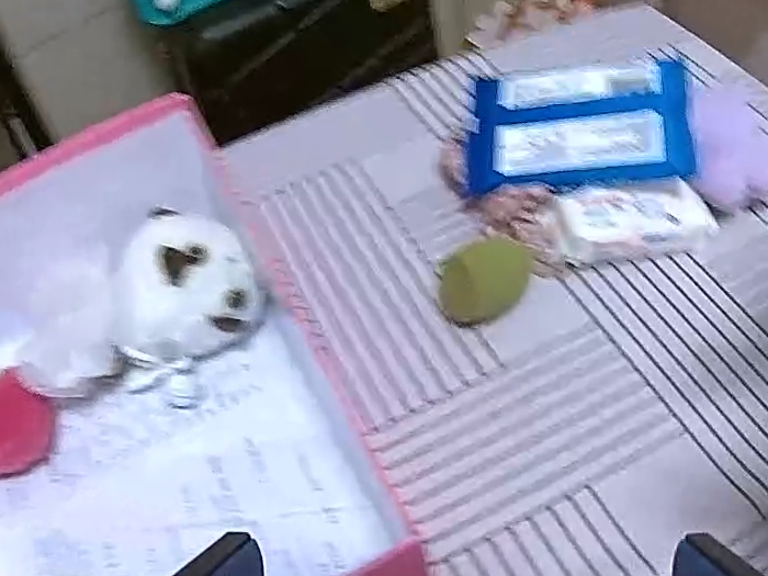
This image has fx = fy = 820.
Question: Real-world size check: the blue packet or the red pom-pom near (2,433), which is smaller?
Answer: the red pom-pom

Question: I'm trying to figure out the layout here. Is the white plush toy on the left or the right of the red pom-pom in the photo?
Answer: right

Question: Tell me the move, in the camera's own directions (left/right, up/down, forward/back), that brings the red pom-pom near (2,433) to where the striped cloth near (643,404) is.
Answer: right: 32.0 cm; up: 1.7 cm; forward: 1.5 cm

